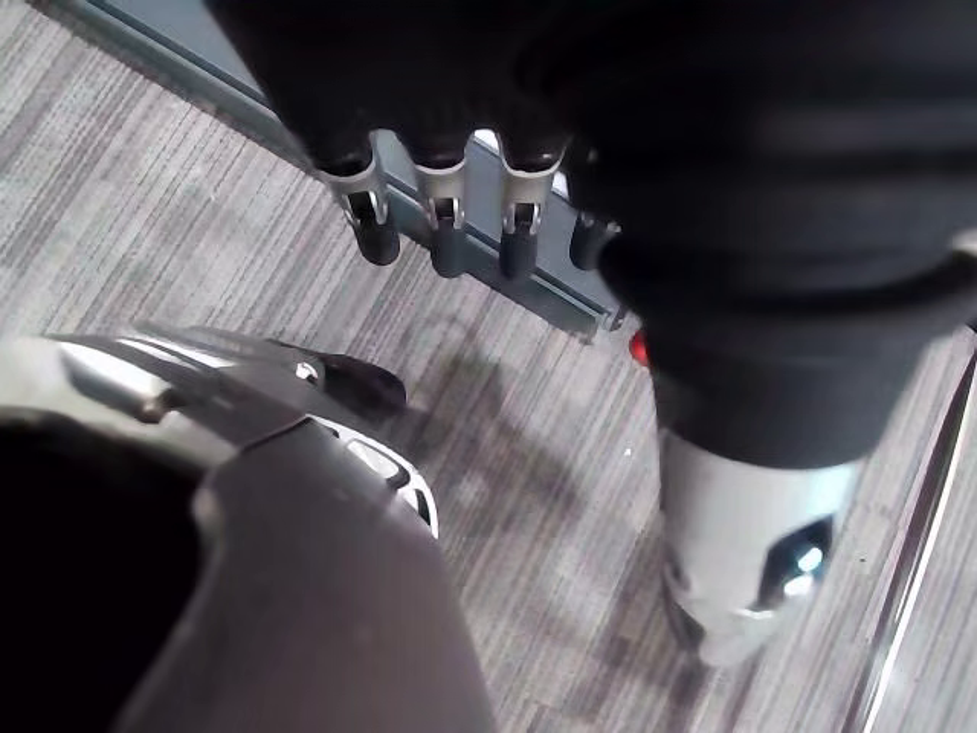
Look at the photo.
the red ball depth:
60.6 centimeters.
